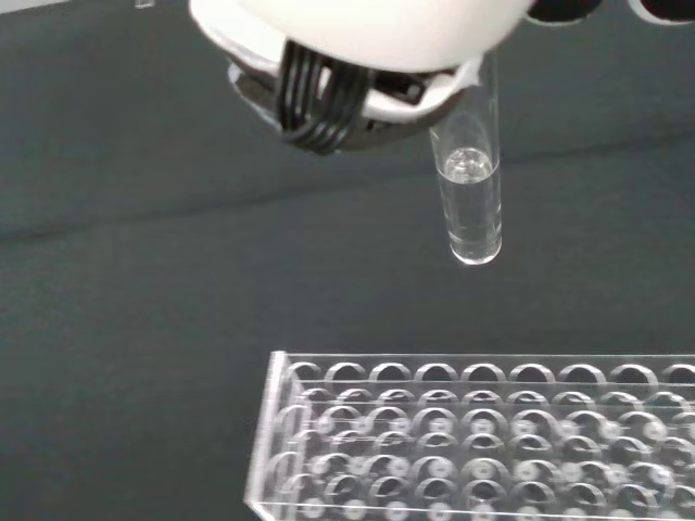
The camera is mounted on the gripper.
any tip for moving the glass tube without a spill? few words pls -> Keep it upright, move slowly
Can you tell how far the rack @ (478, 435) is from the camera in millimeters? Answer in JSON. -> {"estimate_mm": 387}
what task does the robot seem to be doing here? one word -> Racking
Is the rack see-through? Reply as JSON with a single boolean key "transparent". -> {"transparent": true}
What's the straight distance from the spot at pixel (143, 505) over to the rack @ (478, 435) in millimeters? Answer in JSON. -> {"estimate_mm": 203}
